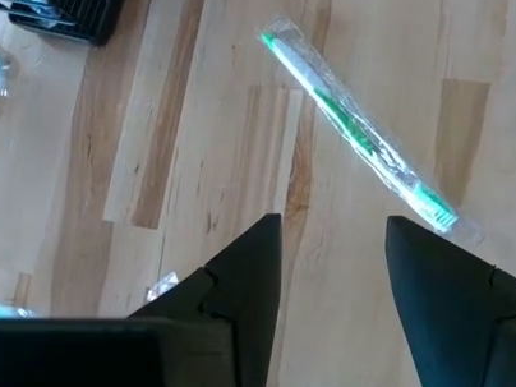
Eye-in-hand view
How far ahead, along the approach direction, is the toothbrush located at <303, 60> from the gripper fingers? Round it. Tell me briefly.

Roughly 20 centimeters.

